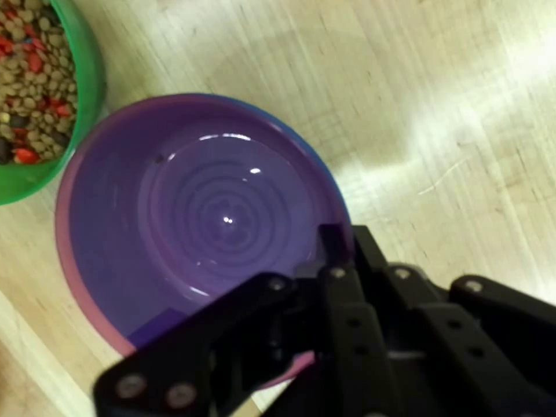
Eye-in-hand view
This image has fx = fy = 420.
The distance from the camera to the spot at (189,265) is 198 mm.
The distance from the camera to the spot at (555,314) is 109 mm.
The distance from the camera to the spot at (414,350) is 104 mm.
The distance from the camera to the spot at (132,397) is 79 mm.
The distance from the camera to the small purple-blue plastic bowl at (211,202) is 193 mm.
